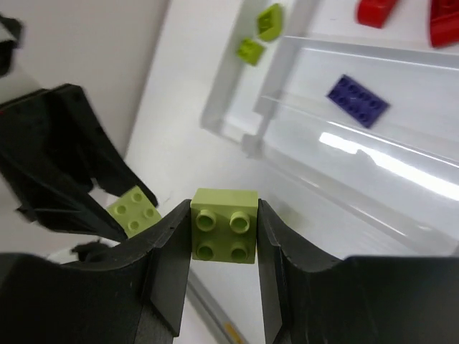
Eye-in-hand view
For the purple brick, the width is 3.1 centimetres.
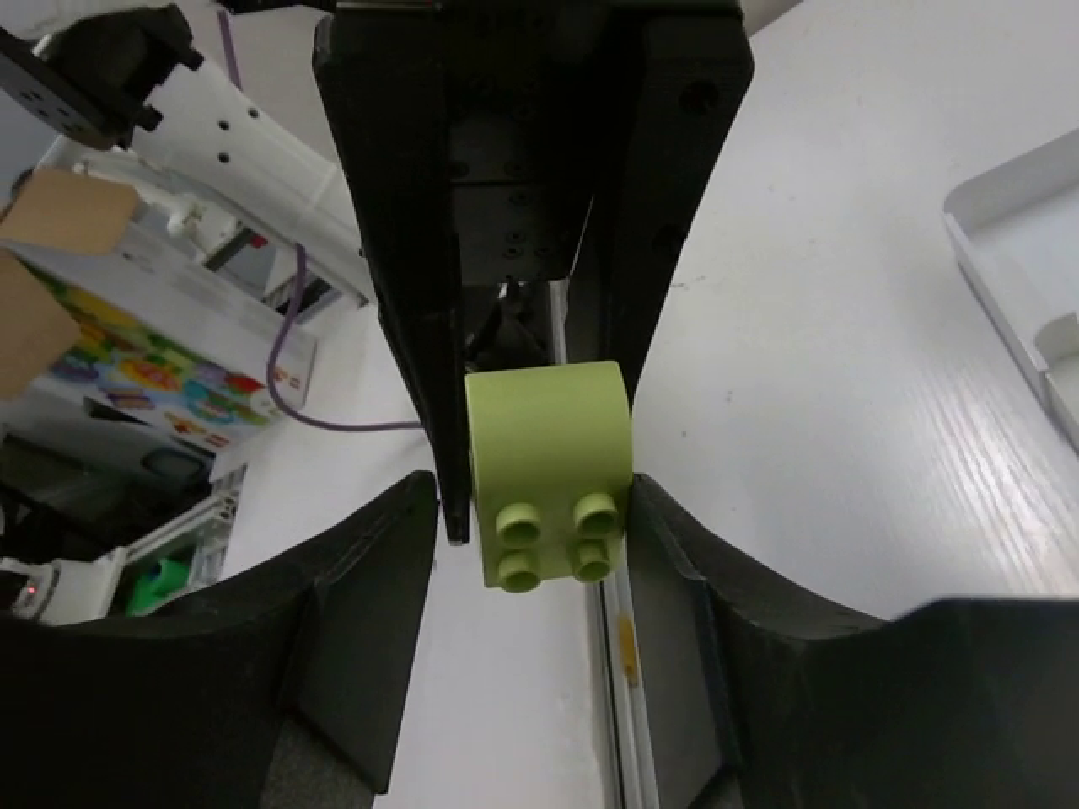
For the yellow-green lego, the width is 3.2 centimetres.
